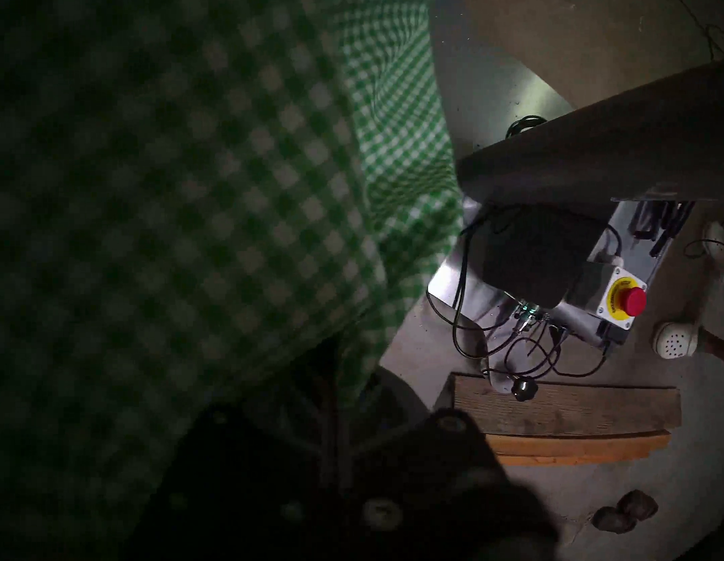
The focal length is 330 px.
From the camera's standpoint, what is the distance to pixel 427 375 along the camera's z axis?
87.3 centimetres

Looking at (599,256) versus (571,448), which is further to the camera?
(571,448)

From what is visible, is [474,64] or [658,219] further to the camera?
[474,64]

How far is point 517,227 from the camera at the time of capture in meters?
0.667

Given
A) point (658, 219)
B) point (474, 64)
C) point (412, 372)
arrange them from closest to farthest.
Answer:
point (658, 219) < point (474, 64) < point (412, 372)

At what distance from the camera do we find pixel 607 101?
0.312 metres

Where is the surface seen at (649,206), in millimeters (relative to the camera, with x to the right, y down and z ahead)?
(445, -109, 453)

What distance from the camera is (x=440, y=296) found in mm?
736

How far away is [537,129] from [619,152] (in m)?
0.163

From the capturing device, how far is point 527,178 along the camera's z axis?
47.0cm

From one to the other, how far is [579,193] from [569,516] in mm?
1226

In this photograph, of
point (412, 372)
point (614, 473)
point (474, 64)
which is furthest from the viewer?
point (614, 473)

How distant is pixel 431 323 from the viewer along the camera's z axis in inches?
33.48

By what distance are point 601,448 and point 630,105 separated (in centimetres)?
100.9

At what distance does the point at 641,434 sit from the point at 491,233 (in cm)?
87.1

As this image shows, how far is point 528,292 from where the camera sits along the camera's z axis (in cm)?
56.1

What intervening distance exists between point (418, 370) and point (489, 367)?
0.178m

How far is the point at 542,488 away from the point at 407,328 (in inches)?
29.09

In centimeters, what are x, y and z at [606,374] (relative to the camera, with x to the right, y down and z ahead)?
(73.1, 28.2, 92.4)

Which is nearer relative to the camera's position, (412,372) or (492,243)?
(492,243)

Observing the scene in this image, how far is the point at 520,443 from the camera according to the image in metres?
0.852

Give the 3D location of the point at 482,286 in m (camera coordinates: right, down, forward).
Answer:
(0.269, 0.015, 0.737)

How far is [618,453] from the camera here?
2.944ft
